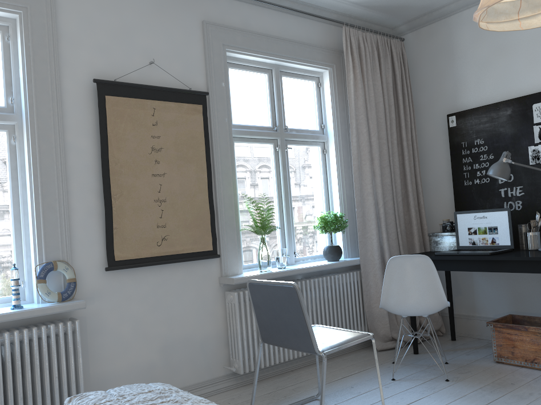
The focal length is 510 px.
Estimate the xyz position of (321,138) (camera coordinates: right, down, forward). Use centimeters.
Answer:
(43, -54, 428)

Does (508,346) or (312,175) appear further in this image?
(312,175)

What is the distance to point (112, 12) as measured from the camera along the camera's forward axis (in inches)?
123

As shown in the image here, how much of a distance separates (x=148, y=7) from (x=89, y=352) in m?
2.18

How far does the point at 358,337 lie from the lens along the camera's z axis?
8.72 feet

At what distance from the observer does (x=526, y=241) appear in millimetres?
3632

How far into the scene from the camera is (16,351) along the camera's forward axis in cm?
250

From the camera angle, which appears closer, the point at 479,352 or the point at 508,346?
the point at 508,346

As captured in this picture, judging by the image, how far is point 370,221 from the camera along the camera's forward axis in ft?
13.5

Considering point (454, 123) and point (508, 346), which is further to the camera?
point (454, 123)

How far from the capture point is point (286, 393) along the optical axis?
321 centimetres

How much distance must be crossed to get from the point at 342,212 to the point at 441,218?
0.95 metres

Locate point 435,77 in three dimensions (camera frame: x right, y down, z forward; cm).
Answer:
(146, -111, 452)

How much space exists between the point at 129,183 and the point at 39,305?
855 millimetres

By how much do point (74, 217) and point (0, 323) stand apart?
67 cm

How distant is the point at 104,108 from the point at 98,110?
0.16 feet

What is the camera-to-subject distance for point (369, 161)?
13.5 ft

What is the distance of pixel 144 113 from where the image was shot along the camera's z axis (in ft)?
10.3

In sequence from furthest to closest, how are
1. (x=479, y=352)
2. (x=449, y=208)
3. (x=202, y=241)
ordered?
(x=449, y=208) → (x=479, y=352) → (x=202, y=241)

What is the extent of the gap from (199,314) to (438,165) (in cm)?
253

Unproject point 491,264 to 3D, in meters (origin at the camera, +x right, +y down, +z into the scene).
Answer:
(1.48, 0.41, 3.42)

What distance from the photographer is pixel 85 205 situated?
2.92 meters

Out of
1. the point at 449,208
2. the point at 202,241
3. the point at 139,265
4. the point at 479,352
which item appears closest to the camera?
the point at 139,265
